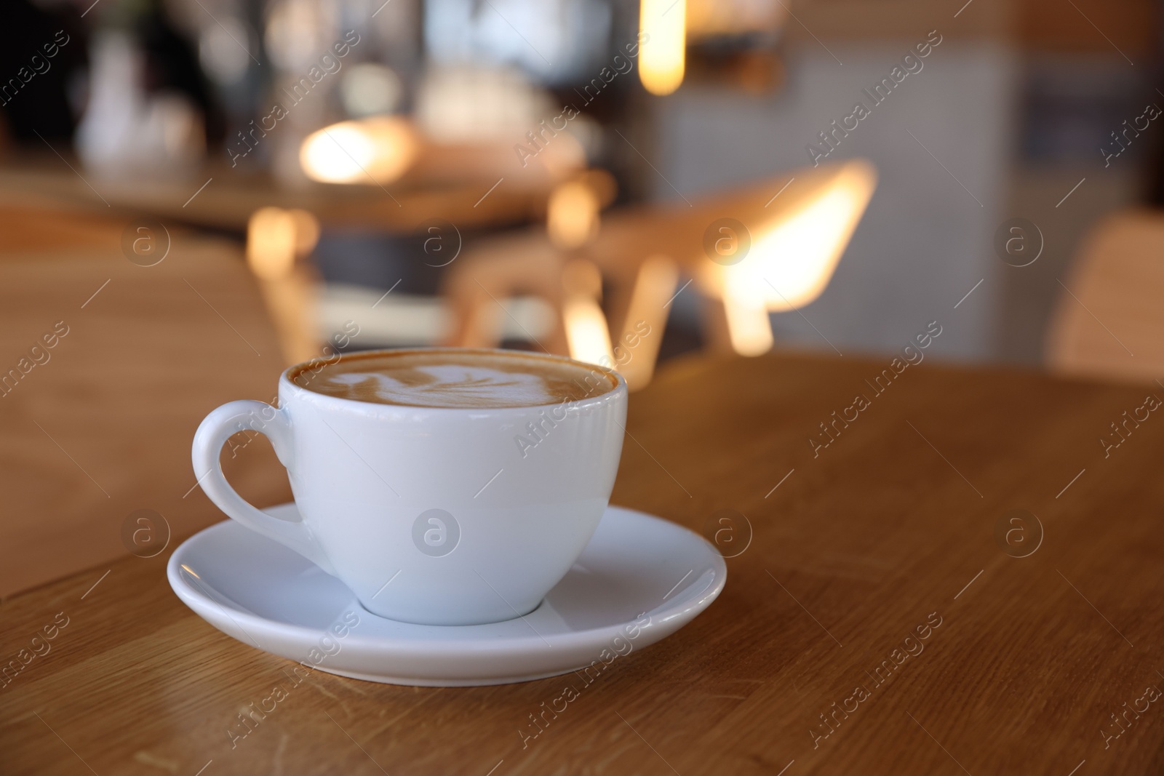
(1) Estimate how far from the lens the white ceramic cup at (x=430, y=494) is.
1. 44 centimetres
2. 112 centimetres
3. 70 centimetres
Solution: 1
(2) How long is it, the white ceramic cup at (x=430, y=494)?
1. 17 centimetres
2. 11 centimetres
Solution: 2
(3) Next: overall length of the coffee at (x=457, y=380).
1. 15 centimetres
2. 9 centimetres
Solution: 2
